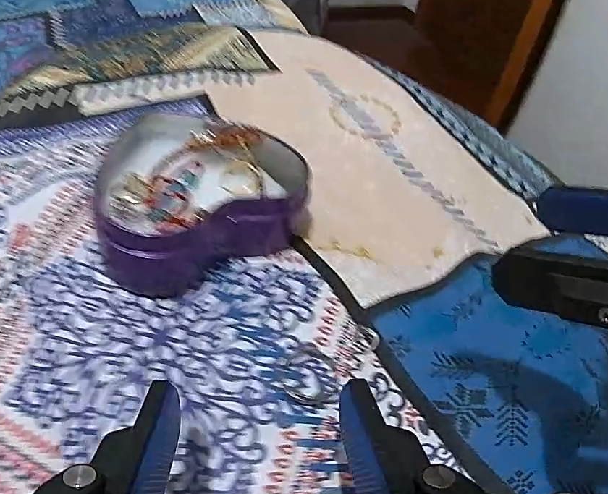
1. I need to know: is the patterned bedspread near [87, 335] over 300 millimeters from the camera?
No
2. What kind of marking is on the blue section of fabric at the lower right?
Dark snowflake-like and branching motifs
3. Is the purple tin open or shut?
The purple tin is open.
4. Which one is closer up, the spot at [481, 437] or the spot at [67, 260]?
The spot at [481, 437]
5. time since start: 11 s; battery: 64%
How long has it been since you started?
11 seconds
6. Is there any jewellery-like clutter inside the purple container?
Yes, it holds some small jewellery-like items.
